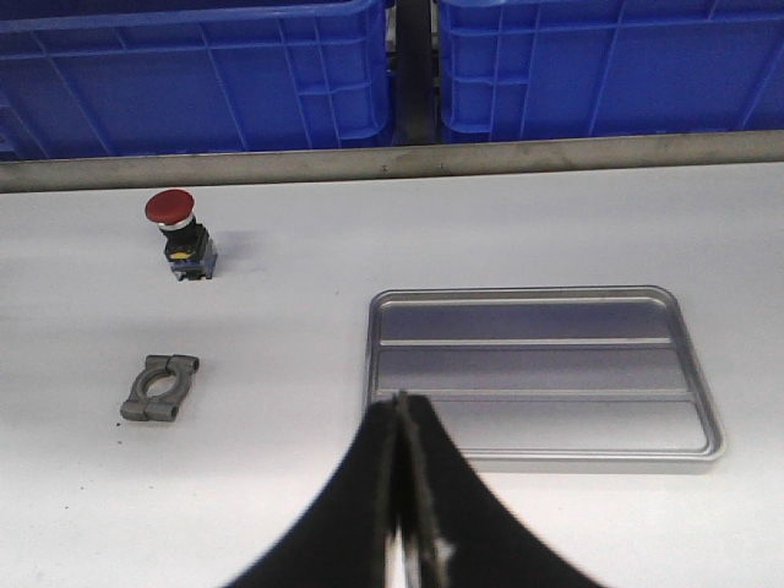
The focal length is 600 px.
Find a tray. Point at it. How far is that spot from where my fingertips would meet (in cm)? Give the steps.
Where the fingertips would meet: pixel (403, 445), depth ≈ 11.7 cm
Tray: pixel (543, 376), depth ≈ 43.0 cm
Ahead = object depth - fingertip depth = 43.0 - 11.7 = 31.3 cm
Right of the fingertips ≈ 10.7 cm
Down from the fingertips ≈ 3.7 cm
Distance = √(ahead² + right² + down²) = √(31.3² + 10.7² + 3.7²) = 33.3 cm
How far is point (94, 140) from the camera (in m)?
0.596
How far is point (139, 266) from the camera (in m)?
0.543
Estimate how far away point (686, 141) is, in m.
0.556
